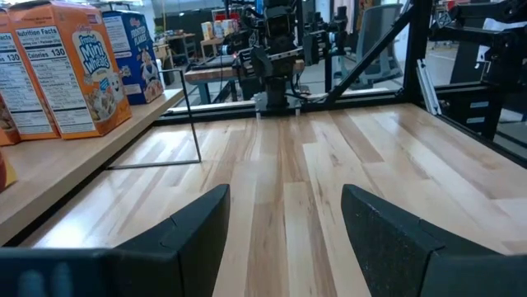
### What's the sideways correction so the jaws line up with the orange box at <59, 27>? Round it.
7 inches to the left, roughly.

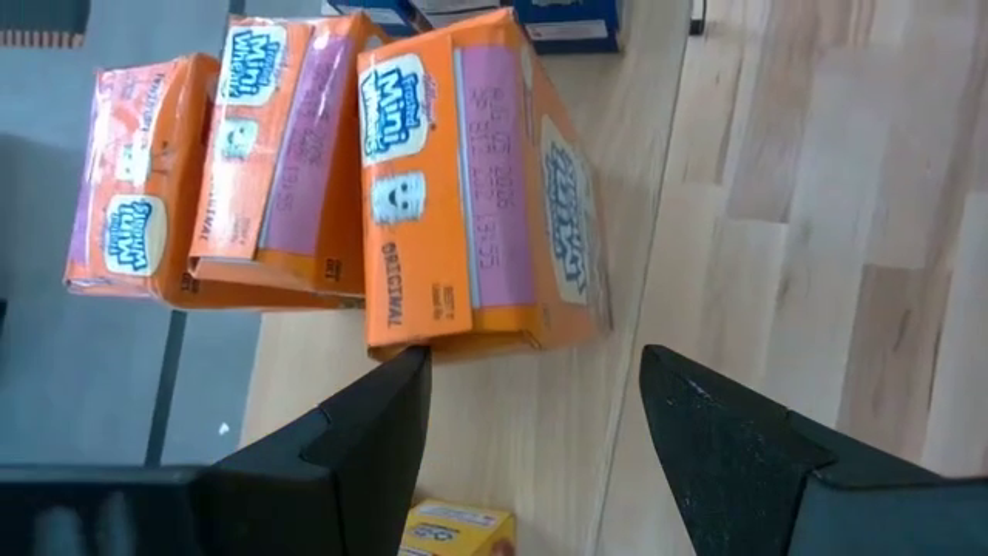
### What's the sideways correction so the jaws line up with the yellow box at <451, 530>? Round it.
1 inch to the left, roughly.

